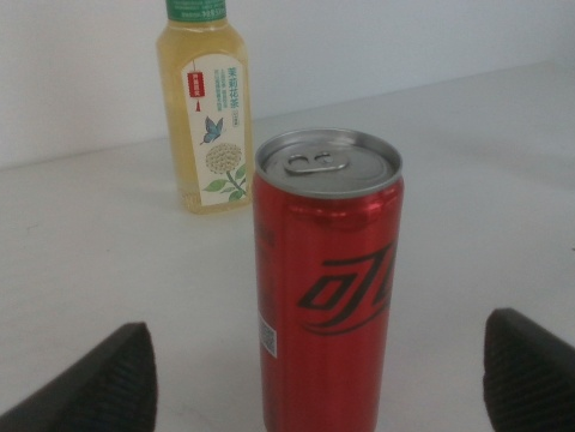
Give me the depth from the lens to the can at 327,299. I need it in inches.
That's 7.7 in.
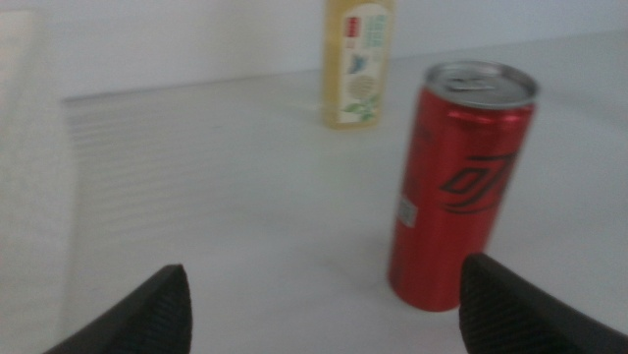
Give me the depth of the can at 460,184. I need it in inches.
That's 8.8 in.
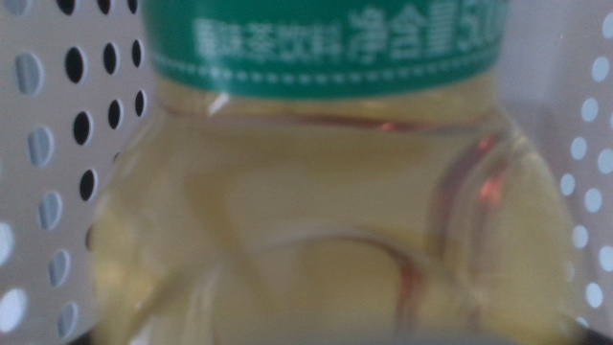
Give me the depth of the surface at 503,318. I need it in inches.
That's 3.2 in.
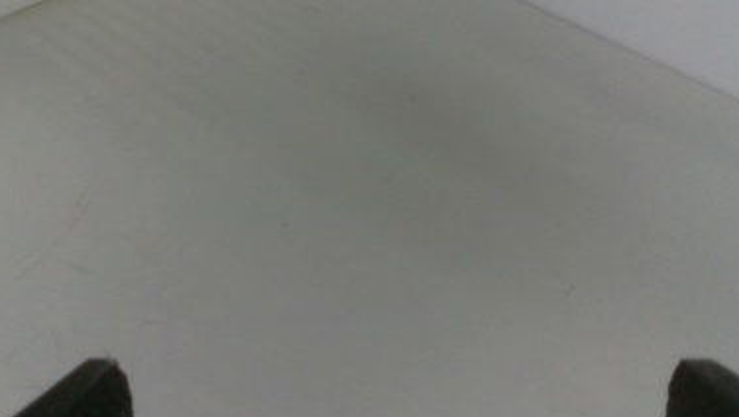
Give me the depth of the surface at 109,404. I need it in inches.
That's 4.2 in.
